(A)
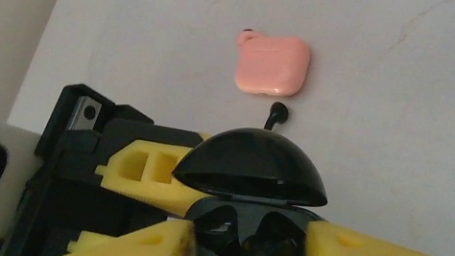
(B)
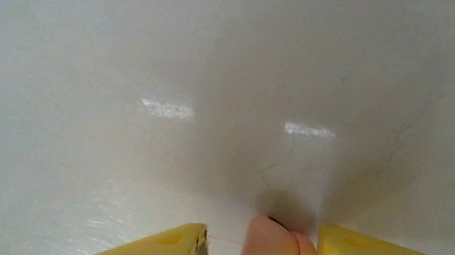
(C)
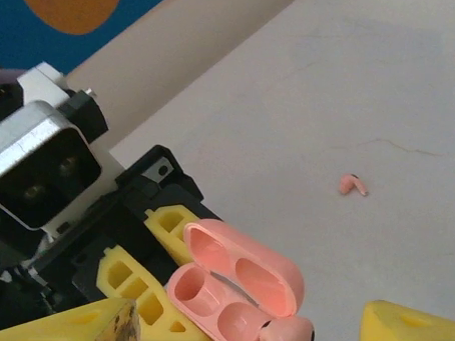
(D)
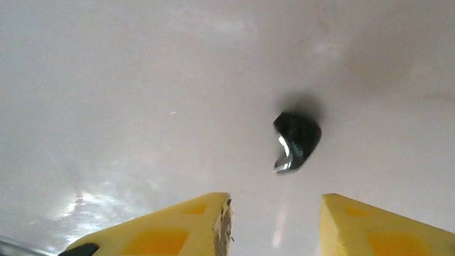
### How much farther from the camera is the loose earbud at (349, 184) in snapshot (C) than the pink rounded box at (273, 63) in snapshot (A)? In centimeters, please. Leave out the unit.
12.7

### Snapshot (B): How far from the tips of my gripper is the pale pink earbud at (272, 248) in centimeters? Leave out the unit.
0.5

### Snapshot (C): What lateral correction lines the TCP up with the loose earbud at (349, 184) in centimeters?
10.4 right

